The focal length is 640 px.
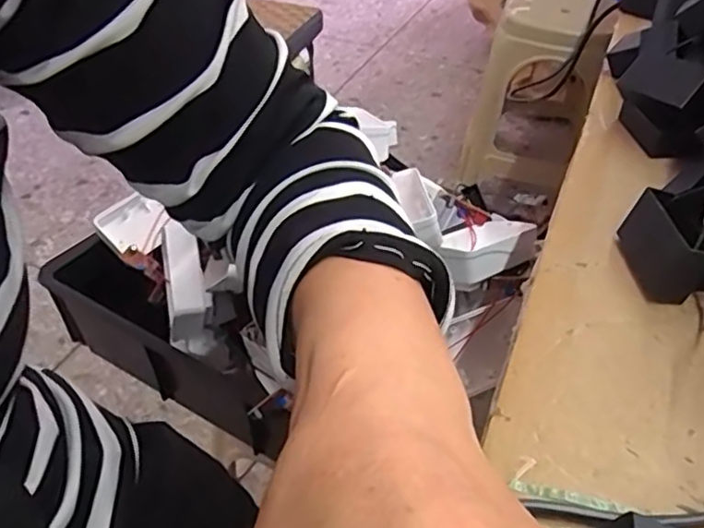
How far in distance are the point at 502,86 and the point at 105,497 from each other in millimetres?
1345

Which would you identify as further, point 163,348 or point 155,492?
point 163,348

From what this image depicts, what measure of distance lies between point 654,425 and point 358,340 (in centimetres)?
13.0

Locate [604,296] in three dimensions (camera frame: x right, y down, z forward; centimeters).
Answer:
(11.5, 1.5, 28.1)

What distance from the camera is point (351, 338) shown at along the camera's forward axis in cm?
17.5

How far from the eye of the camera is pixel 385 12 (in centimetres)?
278.3

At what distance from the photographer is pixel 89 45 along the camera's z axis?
22.8 centimetres

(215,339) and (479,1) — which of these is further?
(479,1)

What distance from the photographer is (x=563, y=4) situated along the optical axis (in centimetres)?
147.6

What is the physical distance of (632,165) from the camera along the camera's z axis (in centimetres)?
36.7

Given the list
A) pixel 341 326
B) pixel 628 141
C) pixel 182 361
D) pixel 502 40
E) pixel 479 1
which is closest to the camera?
pixel 341 326

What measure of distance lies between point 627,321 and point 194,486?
29.5cm

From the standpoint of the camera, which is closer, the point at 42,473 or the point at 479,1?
the point at 42,473

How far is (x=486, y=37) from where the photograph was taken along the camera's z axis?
2179 millimetres

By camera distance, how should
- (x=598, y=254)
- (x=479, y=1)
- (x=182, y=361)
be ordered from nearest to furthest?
(x=598, y=254) < (x=182, y=361) < (x=479, y=1)

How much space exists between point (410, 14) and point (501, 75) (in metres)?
1.328

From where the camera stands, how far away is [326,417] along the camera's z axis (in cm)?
14.7

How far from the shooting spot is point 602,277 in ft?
0.954

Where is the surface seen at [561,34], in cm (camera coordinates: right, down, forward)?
(45.1, -49.4, 134.2)

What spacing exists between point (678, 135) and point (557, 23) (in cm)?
118.8

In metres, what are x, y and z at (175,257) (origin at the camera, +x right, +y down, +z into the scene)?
(-0.145, -0.006, 0.543)

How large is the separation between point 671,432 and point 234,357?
0.396 metres

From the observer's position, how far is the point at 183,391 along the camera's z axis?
609 millimetres
